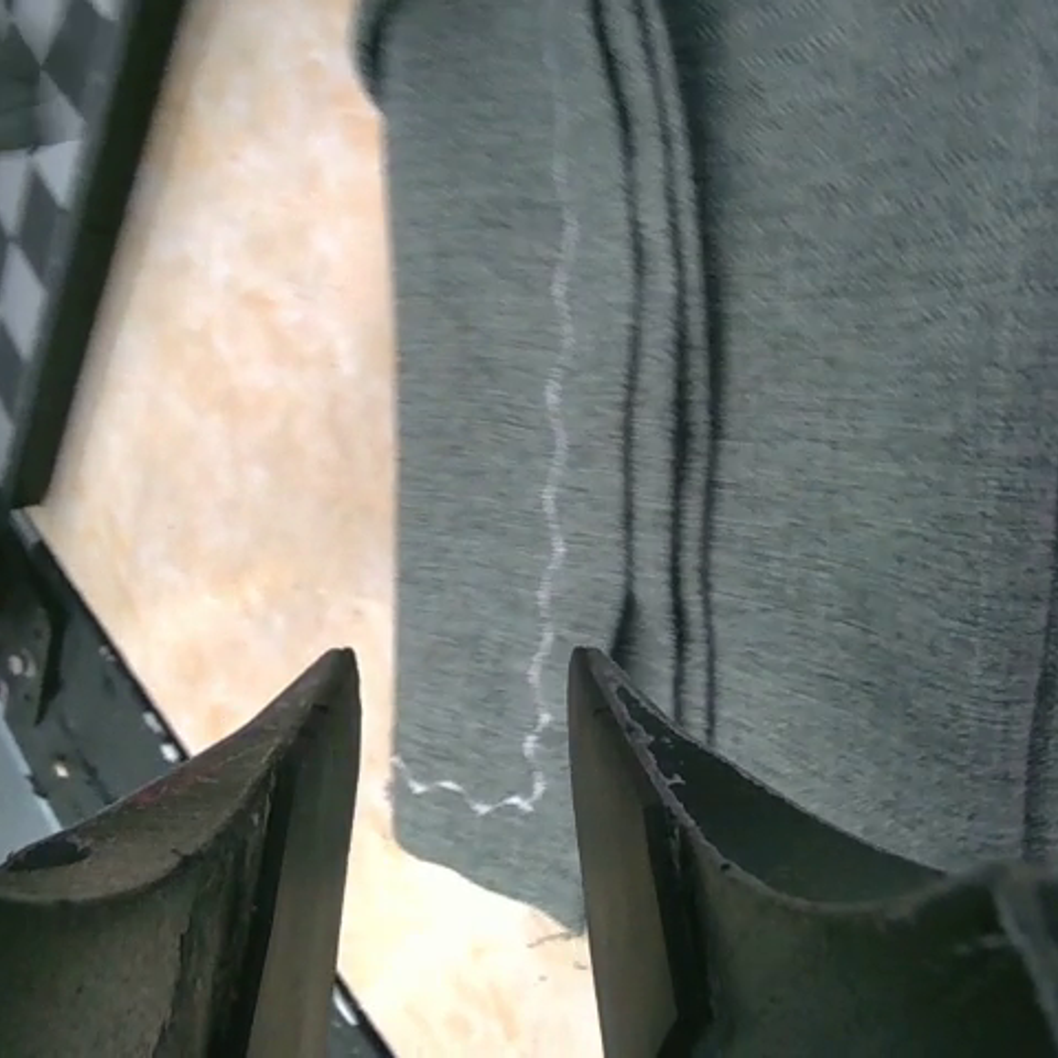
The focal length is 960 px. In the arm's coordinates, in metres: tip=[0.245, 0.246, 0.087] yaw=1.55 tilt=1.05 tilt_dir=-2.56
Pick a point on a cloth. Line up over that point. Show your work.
Cloth: at (783, 219)
Going straight down, the gripper lands at: (691, 619)
Error right in the picture: about 0.017 m
Error up in the picture: about 0.077 m
Picture right, in the arm's axes = (cos(yaw), sin(yaw)) = (cos(1.55), sin(1.55)) = (0.021, 1.000)
Picture up, in the arm's axes = (-sin(yaw), cos(yaw)) = (-1.000, 0.021)
Move = error right * picture right + error up * picture up = 0.017 * (0.021, 1.000) + 0.077 * (-1.000, 0.021) = (-0.077, 0.019) m
New position = tip + move = (0.245, 0.246) + (-0.077, 0.019) = (0.168, 0.265) m
Length of the move = sqrt((-0.077)^2 + 0.019^2) = 0.079 m
Lined up before moving (within 0.02 m)? 0.079 >= 0.02, so no
